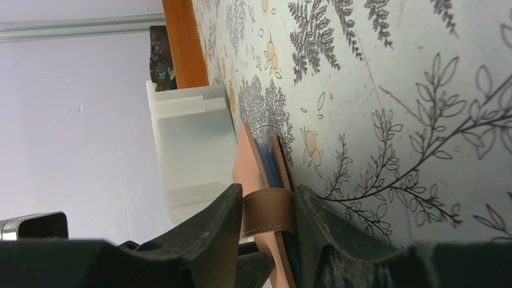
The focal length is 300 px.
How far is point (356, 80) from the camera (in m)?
0.090
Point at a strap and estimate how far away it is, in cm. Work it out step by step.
Position in the image: (267, 213)
Edges: (264, 189), (268, 231)
Size in the image = √((268 − 264)² + (231 − 189)²) = 42 px
Physical size ≈ 2.0 cm
Distance = focal length × physical size / size in the image = 300 × 2.0 / 42 = 14.3 cm
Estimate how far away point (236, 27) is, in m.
0.228
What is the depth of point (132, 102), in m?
0.713
